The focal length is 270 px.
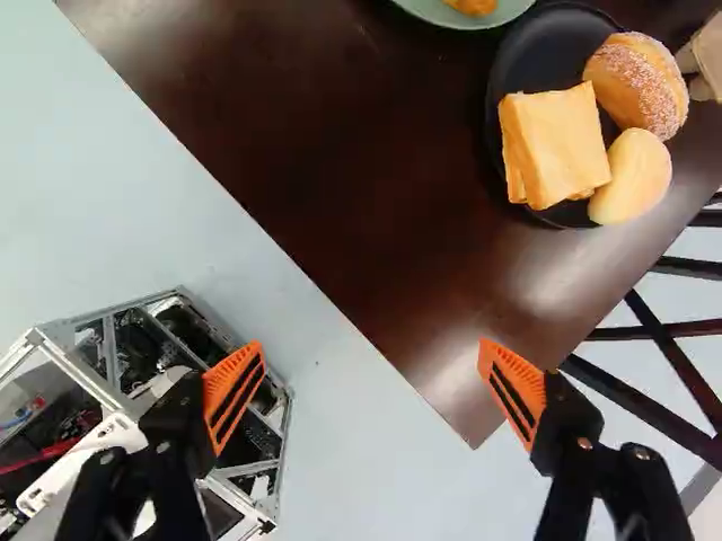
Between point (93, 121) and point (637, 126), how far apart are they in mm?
1287

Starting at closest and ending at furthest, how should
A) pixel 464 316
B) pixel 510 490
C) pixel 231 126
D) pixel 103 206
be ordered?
pixel 231 126
pixel 464 316
pixel 103 206
pixel 510 490

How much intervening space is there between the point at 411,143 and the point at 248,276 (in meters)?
0.81

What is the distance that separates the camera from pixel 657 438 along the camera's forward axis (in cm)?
145.9

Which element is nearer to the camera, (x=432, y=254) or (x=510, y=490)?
(x=432, y=254)

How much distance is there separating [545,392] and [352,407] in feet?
3.55

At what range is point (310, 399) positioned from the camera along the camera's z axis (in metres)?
1.05

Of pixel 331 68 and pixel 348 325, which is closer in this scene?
pixel 331 68

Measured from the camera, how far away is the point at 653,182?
0.28 meters

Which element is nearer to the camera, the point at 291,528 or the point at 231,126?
the point at 231,126

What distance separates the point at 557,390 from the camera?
0.12 metres

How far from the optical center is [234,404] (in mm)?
139

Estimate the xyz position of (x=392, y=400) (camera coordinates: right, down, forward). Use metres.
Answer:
(0.082, 0.490, 1.121)

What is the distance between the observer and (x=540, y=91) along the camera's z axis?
1.008 ft

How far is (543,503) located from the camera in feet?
4.53

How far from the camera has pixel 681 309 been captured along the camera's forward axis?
4.490 feet

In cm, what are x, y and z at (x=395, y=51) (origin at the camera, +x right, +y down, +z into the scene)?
(2.4, -23.8, 27.3)

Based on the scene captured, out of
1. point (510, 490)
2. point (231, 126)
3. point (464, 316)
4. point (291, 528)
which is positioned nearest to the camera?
point (231, 126)

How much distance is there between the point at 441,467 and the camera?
121.8cm

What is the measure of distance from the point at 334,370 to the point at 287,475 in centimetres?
47.6

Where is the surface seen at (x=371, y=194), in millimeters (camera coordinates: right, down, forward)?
(-1, -94, 284)

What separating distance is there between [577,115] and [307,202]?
11.50 inches

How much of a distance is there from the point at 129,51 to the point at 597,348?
1.74 m
